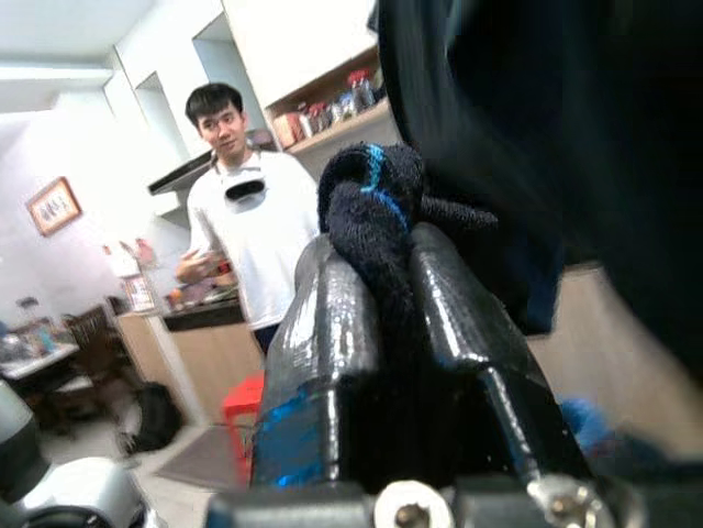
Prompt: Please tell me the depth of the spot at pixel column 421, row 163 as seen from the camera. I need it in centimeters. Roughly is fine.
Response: 9 centimeters

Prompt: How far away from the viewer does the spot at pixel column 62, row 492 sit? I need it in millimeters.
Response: 317 millimeters

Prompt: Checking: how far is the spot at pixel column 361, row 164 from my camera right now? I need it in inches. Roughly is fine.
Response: 3 inches

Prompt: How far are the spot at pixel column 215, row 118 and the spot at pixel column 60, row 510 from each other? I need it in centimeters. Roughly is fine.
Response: 97 centimeters

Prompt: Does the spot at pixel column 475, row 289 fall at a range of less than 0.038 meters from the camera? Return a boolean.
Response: false

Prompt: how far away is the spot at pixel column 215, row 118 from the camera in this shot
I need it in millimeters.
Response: 1109 millimeters

